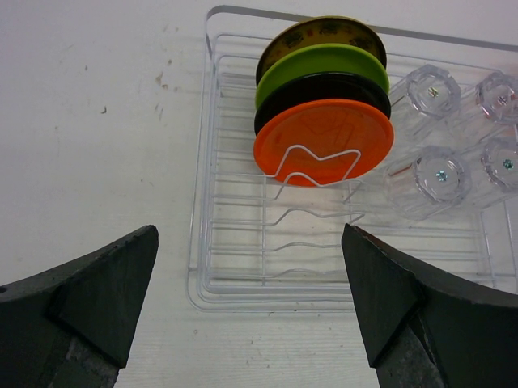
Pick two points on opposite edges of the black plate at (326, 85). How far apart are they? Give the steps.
Real span ≈ 12.5 cm
Opposite edges: (259, 107), (384, 91)
Span in pixels = √((384 - 259)² + (107 - 91)²) = 126 px
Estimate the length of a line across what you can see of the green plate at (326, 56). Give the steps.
Real span ≈ 12.4 cm
Opposite edges: (261, 79), (381, 64)
Span in pixels = √((381 - 261)² + (79 - 64)²) = 121 px
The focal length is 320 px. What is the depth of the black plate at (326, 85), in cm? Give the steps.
Depth = focal length · real span / span in pixels = 320 · 12.5 / 126 = 31.7 cm
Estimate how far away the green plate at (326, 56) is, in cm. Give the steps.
Depth = focal length · real span / span in pixels = 320 · 12.4 / 121 = 32.8 cm
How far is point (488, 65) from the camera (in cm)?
51.8
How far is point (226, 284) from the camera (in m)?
0.37
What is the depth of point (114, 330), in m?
0.11
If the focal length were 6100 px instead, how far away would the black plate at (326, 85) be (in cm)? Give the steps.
Depth = focal length · real span / span in pixels = 6100 · 12.5 / 126 = 605.2 cm
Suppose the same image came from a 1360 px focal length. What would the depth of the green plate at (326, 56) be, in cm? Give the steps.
Depth = focal length · real span / span in pixels = 1360 · 12.4 / 121 = 139.4 cm
